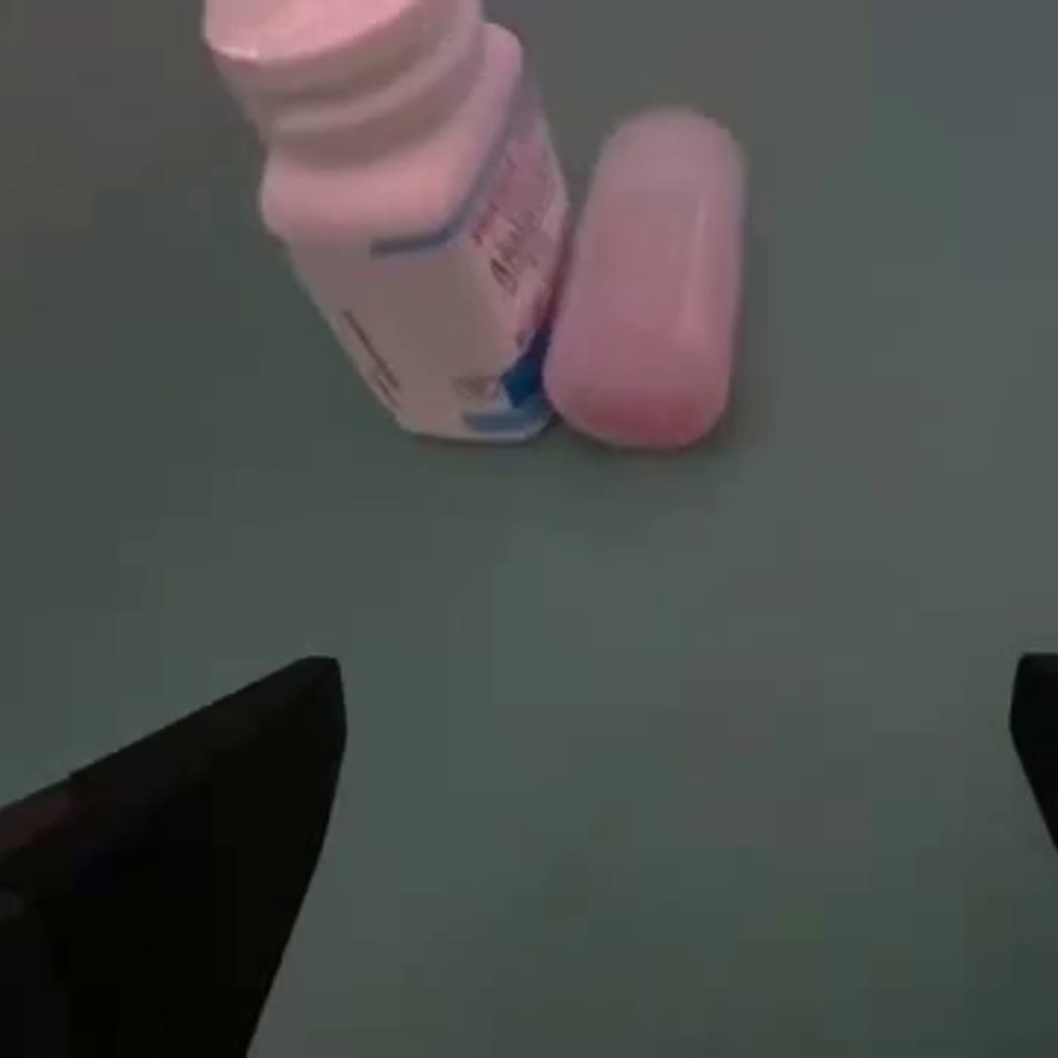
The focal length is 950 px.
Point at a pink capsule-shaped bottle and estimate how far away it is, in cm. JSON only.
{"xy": [648, 280], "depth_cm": 16.9}
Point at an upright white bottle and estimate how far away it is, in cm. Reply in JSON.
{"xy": [395, 218], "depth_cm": 14.6}
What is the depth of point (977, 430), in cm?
17.3
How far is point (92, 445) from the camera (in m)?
0.220
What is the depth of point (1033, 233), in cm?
19.2
